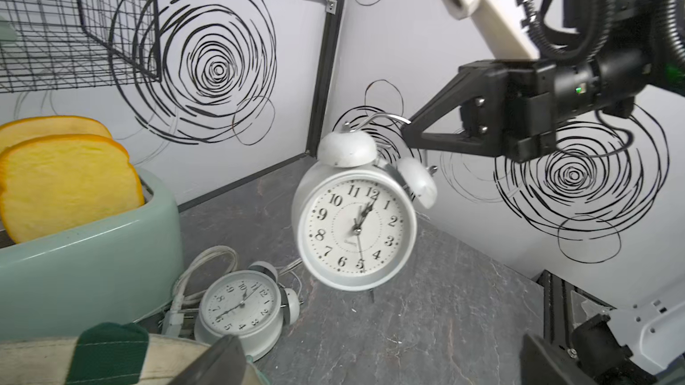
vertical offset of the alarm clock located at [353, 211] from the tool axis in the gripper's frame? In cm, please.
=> Down by 5.1 centimetres.
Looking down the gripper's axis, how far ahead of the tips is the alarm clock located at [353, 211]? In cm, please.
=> Approximately 15.1 centimetres.
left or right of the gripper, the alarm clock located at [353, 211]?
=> Left.
